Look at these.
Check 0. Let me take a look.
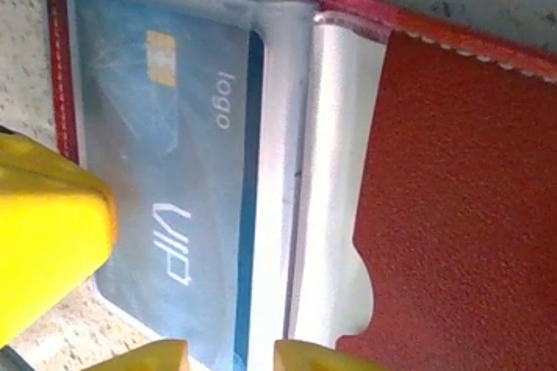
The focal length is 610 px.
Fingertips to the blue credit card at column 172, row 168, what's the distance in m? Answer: around 0.052 m
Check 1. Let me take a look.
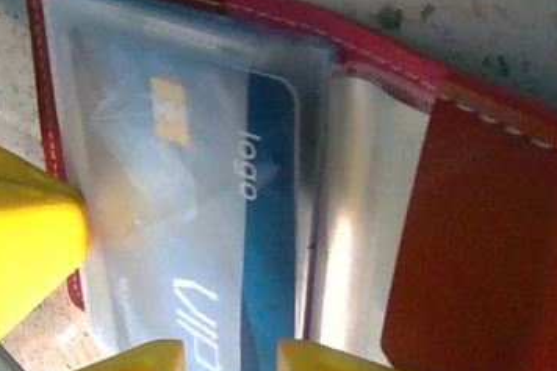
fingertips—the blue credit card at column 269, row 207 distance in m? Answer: around 0.026 m
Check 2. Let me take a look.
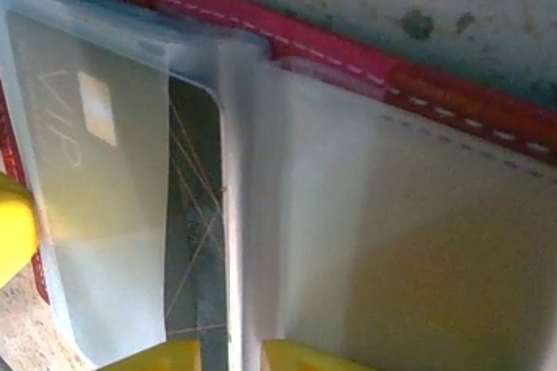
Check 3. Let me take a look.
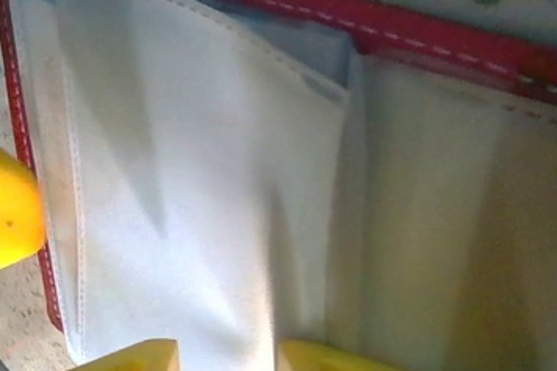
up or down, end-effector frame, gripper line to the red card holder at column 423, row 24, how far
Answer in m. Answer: 0.055 m up
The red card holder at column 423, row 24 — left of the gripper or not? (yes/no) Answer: no
